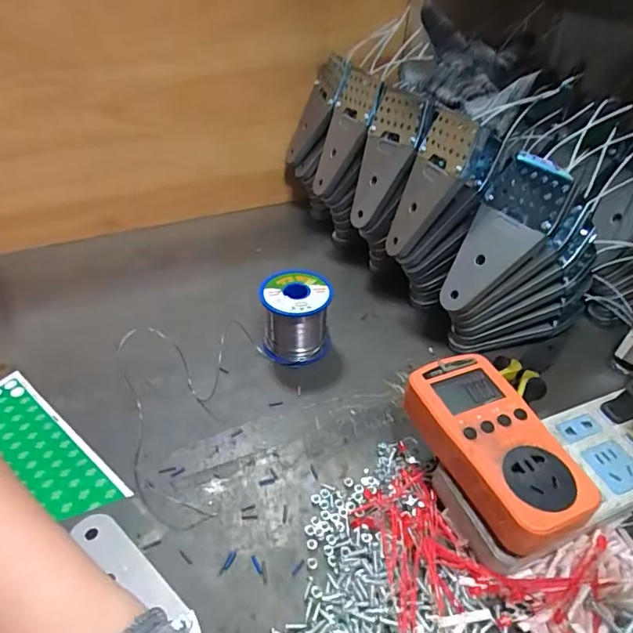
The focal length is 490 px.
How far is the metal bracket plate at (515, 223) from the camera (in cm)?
41.4
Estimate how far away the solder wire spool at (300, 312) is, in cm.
46.3
